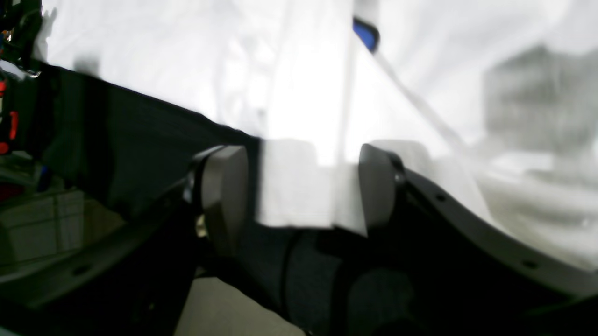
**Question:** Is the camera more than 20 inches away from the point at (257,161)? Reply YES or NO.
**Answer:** NO

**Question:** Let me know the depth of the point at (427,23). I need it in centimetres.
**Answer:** Around 12.2 centimetres.

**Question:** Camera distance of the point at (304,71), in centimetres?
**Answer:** The depth is 14.6 centimetres.

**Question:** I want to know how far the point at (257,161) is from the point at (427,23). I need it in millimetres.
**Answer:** Best guess: 123 millimetres.

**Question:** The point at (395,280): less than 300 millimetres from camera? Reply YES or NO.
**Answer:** YES

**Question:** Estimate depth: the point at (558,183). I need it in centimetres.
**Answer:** That's 10.1 centimetres.

